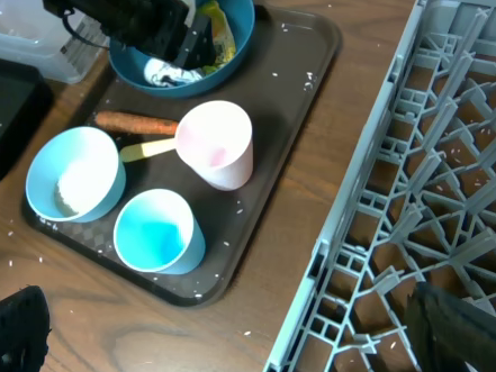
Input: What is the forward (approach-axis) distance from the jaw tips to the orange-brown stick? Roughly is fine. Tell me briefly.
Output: Something like 0.38 meters.
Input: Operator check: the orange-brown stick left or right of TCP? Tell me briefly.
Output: Going by the photo, left.
